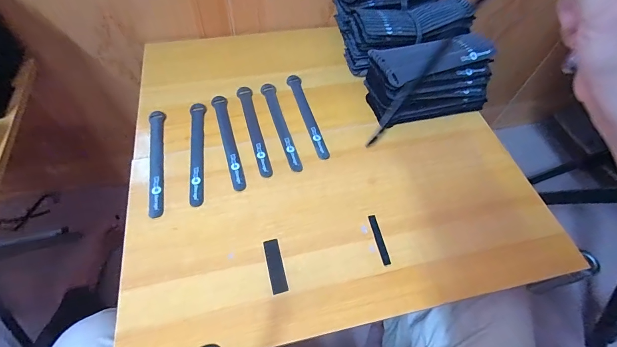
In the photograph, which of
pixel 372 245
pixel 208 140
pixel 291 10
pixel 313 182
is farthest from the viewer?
pixel 291 10

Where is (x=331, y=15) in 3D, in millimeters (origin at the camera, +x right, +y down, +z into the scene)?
(49, -342, 679)

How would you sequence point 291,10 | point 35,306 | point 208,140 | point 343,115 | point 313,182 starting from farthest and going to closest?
point 35,306 > point 291,10 > point 343,115 > point 208,140 > point 313,182

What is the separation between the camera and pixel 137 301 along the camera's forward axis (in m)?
0.374

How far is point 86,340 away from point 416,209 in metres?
0.462

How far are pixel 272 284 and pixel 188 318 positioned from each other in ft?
0.347

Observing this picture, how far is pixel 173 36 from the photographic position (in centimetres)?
65.8

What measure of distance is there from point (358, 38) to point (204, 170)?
347 mm

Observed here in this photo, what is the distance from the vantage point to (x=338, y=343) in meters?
0.829

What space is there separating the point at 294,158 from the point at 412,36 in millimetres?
288

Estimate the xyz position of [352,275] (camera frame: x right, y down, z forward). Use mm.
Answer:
(55, 128, 395)

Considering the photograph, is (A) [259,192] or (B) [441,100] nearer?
(A) [259,192]

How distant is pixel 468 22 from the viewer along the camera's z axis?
21.27 inches

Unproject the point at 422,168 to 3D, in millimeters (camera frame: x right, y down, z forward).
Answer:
(188, -8, 514)

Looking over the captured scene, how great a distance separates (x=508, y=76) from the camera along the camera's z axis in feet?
3.119

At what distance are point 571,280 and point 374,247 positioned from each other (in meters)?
0.793

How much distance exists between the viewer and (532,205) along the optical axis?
1.542ft

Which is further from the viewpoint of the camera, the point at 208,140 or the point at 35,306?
the point at 35,306

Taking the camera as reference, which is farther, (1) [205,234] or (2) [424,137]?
(2) [424,137]

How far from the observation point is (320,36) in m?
0.681

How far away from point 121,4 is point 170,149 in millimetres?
335

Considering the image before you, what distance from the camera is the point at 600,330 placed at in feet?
2.648

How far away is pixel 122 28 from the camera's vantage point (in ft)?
2.041
